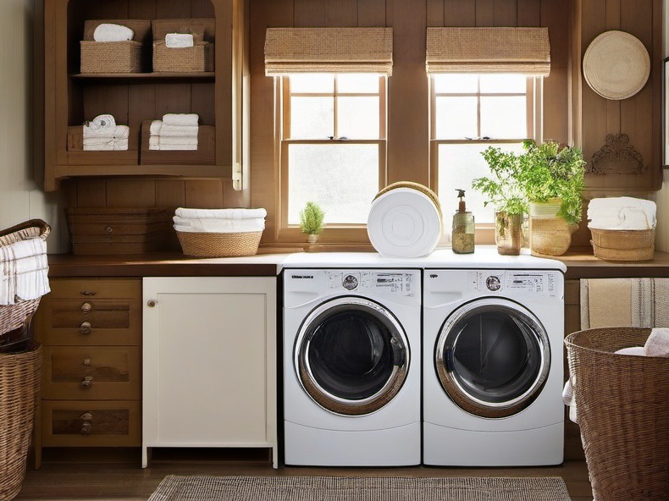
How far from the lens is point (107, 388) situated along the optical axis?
3323mm

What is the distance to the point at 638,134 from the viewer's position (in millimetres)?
3599

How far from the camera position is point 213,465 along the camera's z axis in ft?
11.0

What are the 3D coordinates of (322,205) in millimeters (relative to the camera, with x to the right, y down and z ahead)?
(-64, -238, 3947)

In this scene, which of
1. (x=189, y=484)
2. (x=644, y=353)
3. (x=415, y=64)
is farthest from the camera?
(x=415, y=64)

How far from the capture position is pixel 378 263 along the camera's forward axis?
318 cm

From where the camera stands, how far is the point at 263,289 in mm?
3230

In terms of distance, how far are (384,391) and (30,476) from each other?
1.53 meters

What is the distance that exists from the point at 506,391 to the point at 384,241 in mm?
831

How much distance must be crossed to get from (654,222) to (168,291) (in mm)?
2168

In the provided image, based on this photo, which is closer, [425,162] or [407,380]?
[407,380]

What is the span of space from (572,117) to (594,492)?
184cm

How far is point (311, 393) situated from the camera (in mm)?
3215

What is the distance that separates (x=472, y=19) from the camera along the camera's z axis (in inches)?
149

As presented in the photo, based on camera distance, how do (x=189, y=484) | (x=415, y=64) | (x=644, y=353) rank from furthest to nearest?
(x=415, y=64) > (x=189, y=484) > (x=644, y=353)

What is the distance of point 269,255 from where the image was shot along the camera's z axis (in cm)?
362

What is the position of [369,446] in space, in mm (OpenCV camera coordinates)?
(150, 830, 3229)

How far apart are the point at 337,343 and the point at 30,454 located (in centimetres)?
143

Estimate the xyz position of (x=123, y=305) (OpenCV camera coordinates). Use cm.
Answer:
(-91, 24, 329)

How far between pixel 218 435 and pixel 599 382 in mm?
1614

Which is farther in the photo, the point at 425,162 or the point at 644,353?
the point at 425,162

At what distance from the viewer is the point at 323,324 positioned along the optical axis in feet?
10.5

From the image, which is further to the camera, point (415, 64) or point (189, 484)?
point (415, 64)
